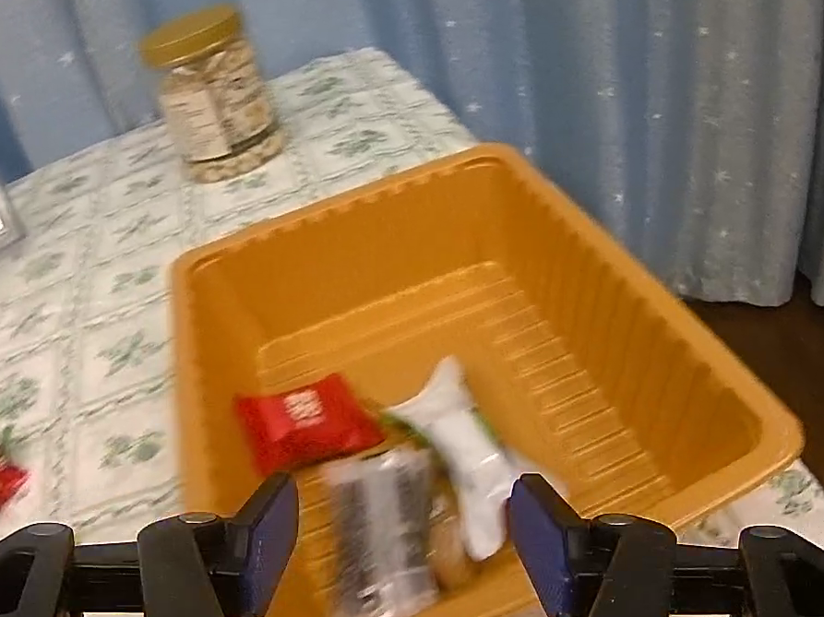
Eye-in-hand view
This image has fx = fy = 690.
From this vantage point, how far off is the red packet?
32.1 centimetres
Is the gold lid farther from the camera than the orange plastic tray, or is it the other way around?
the gold lid
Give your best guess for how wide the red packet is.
3.8 centimetres
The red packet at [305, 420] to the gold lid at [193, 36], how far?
37.1 centimetres
